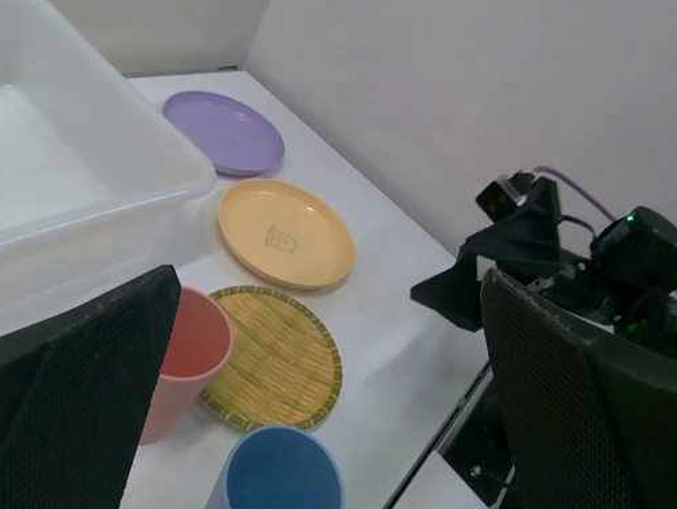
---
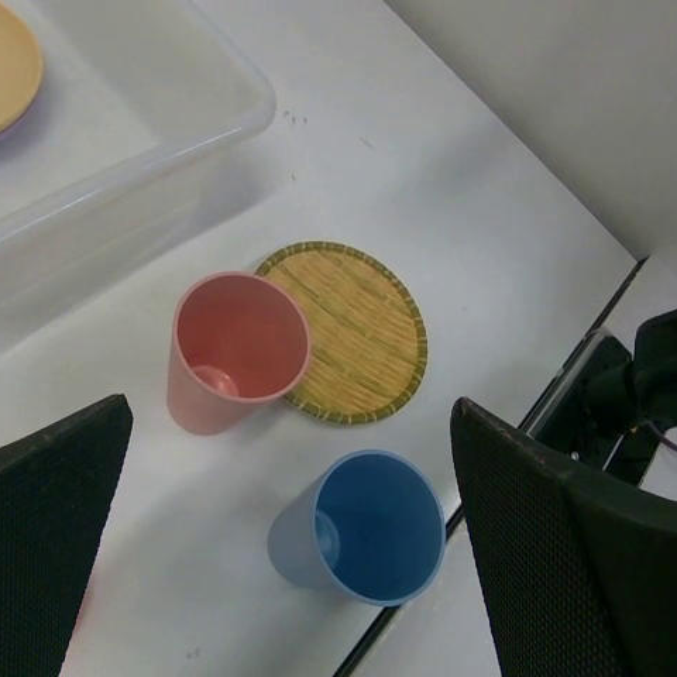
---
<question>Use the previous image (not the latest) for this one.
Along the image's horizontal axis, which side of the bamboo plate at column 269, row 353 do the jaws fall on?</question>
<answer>right</answer>
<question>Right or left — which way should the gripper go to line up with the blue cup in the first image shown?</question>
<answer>left</answer>
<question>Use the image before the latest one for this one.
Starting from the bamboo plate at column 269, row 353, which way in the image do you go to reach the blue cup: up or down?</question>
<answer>down</answer>
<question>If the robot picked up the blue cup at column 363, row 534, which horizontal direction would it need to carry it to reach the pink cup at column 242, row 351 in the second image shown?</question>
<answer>left</answer>
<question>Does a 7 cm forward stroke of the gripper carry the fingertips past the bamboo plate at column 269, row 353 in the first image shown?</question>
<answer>No.</answer>
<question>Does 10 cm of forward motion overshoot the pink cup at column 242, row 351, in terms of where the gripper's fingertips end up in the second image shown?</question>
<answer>No.</answer>
